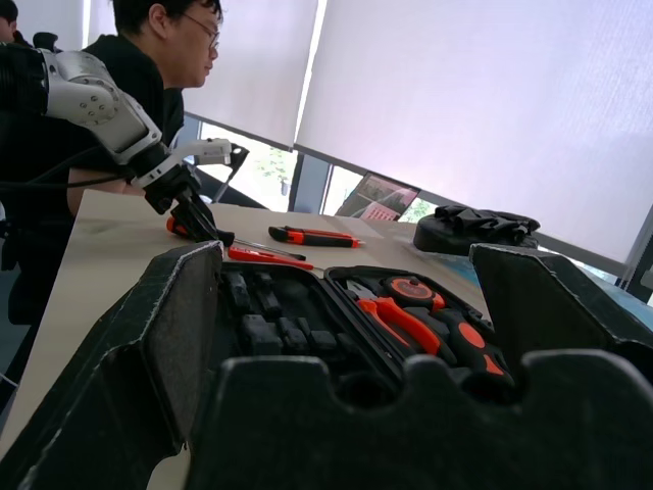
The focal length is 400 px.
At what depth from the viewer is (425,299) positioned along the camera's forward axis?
0.412 m

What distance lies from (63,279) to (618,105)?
992 millimetres

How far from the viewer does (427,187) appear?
120.4 centimetres

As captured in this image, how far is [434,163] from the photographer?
1.189 metres

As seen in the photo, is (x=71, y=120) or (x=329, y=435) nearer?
(x=329, y=435)

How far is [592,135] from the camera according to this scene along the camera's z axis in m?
0.847

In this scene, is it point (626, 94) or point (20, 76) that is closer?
point (20, 76)

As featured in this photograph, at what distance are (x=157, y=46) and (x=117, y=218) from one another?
508 millimetres

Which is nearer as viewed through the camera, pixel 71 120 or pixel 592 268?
pixel 71 120

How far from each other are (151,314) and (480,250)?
0.252ft

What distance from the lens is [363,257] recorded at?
600mm

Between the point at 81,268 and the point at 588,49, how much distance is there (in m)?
1.023

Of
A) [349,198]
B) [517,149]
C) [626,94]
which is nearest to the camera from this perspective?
[626,94]

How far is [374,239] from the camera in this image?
71.2cm

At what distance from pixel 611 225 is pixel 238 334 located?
83.2 cm

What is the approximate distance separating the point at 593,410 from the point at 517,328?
4.0 centimetres

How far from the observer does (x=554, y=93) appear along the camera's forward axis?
912 mm

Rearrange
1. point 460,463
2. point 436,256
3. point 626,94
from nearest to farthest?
point 460,463 → point 436,256 → point 626,94

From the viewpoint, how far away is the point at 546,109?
3.041 feet

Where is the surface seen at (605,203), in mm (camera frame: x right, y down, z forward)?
(581, -77, 823)

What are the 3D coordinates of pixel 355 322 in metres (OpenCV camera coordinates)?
(0.027, 0.066, 0.332)

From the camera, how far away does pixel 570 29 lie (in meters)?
0.883

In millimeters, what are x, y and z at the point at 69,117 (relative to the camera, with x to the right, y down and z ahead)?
(-239, -116, 377)
